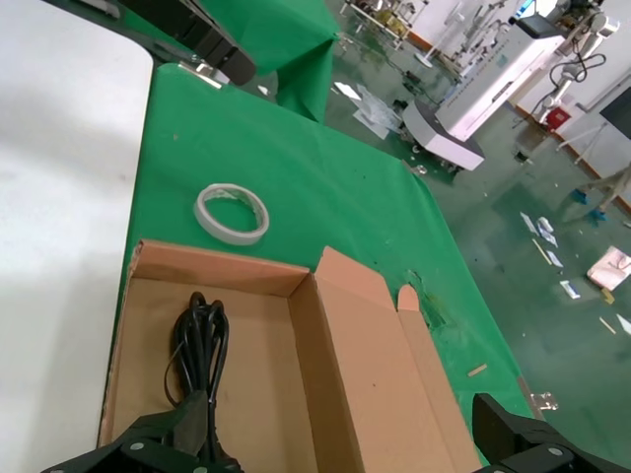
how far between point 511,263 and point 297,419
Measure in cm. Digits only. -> 288.7
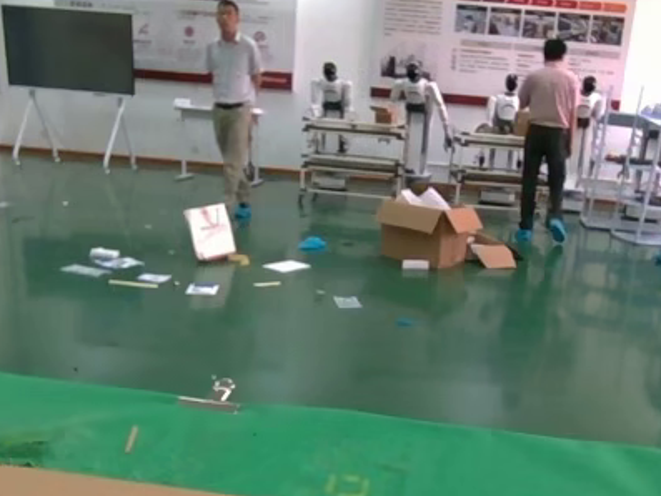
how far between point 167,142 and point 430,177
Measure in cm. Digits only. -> 274.3
